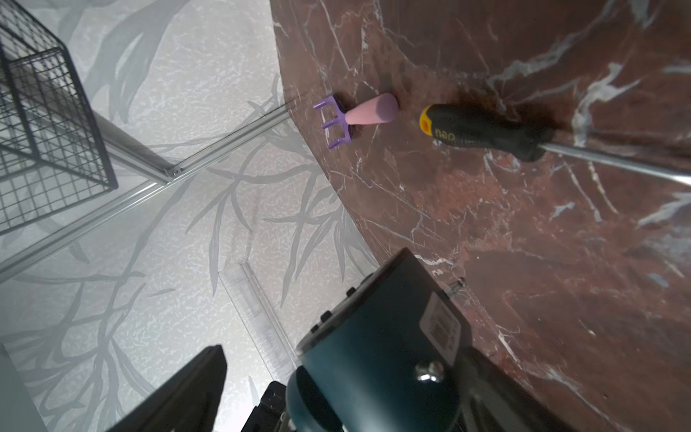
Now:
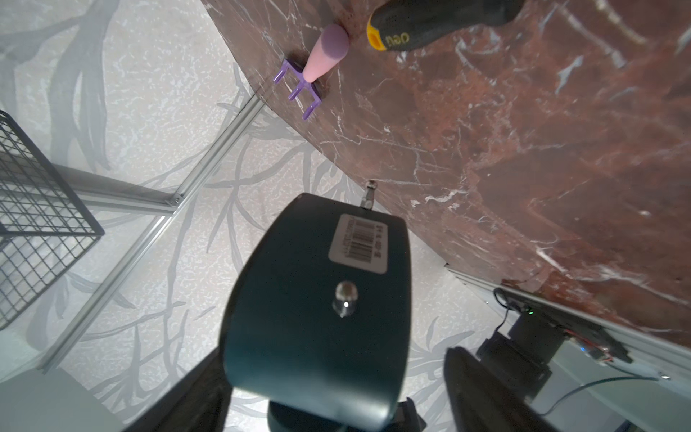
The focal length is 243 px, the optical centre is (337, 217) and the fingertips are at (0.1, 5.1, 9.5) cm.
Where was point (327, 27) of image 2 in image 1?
[385, 94]
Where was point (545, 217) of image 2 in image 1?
[514, 309]
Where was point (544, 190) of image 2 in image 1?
[519, 287]
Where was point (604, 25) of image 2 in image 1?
[593, 190]
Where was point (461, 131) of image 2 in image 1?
[467, 215]
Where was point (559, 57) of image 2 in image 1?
[558, 196]
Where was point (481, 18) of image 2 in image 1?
[512, 151]
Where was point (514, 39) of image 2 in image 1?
[529, 170]
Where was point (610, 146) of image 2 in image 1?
[578, 273]
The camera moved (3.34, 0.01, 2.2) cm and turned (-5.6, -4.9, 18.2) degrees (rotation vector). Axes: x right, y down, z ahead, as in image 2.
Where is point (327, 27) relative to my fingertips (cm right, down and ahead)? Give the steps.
In image 1: (385, 94)
Lens distortion: small, but non-square pixels can throw off triangulation
Depth by eye ≈ 20.3 cm
Right of the camera ≈ -0.8 cm
Down from the camera ≈ -14.8 cm
From the fingertips = (right, down, depth) - fingertips = (-0.8, -14.8, 20.3) - (0.1, 5.1, 9.5) = (-0.9, -19.9, 10.8) cm
Between the fingers? no
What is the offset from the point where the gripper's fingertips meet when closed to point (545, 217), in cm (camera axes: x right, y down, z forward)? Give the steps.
In image 1: (514, 309)
Lens distortion: small, but non-square pixels can throw off triangulation
Depth by eye ≈ 21.8 cm
Right of the camera = (x - centre x) · depth / focal length = (545 - 337) · 21.8 / 243 = 18.7 cm
Down from the camera = (y - centre y) · depth / focal length = (217 - 217) · 21.8 / 243 = 0.0 cm
From the fingertips = (right, down, depth) - fingertips = (18.7, 0.0, 21.8) - (0.1, 5.1, 9.5) = (18.6, -5.1, 12.3) cm
Between the fingers? no
